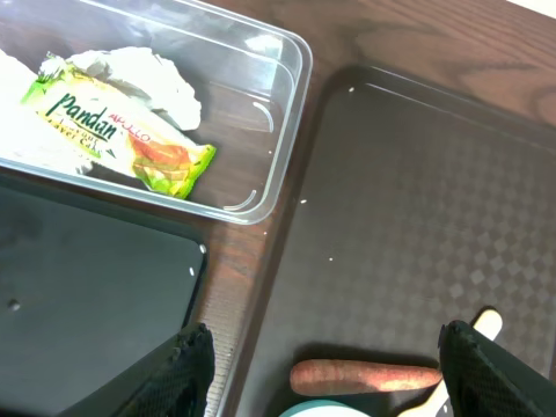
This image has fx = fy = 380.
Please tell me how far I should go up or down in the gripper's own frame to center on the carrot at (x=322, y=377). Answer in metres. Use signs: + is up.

-0.178

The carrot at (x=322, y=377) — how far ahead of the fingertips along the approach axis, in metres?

0.137

